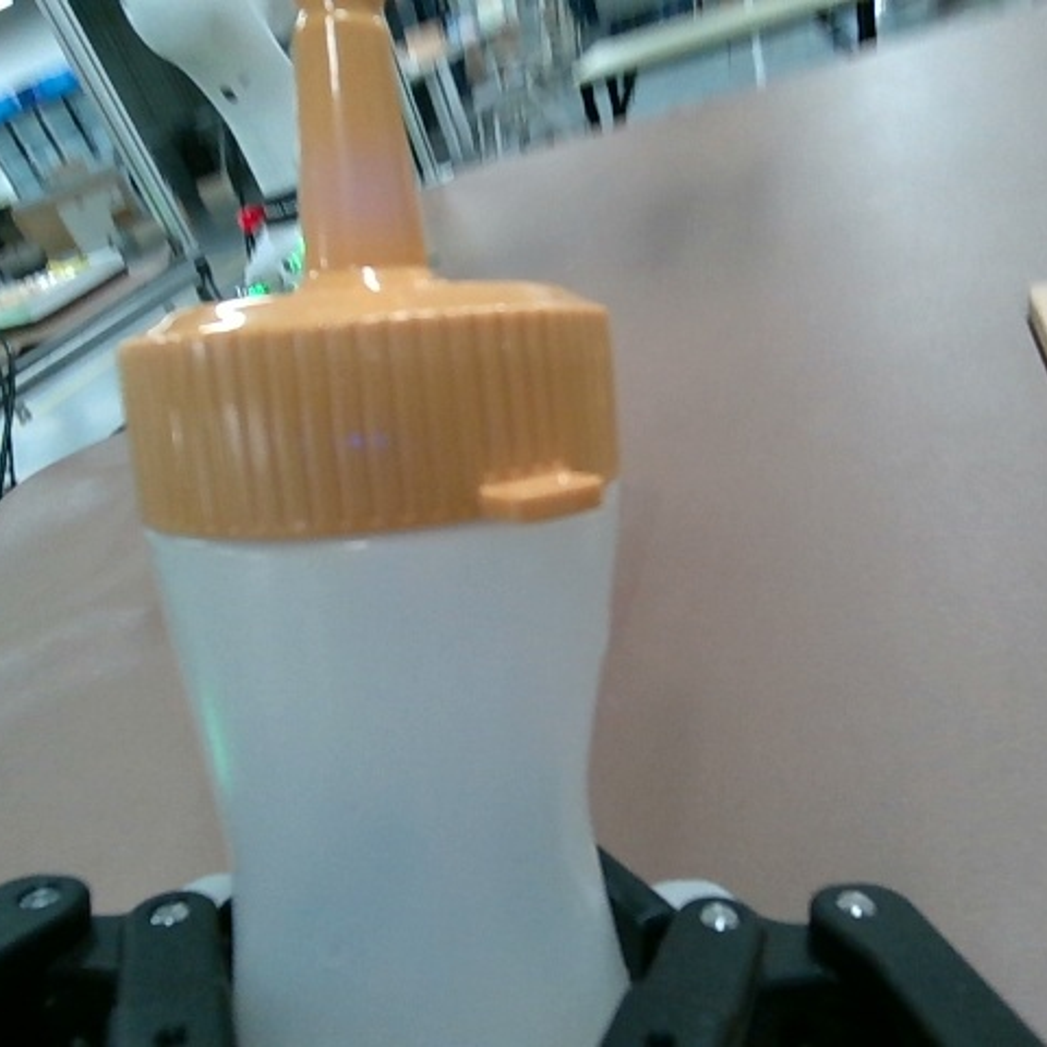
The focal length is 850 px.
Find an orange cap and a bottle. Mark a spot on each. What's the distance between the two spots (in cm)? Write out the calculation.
Orange cap: at (384, 398), depth ≈ 7.5 cm
Bottle: at (376, 448), depth ≈ 7.5 cm
Difference across the image ≈ 0.5 cm
Depth difference = 7.5 - 7.5 = 0.0 cm
Total distance = √(difference across the image² + depth difference²) = √(0.5² + 0.0²) = 0.5 cm
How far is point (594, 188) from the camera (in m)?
1.148
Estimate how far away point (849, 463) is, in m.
0.457
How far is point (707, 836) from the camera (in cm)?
30.0
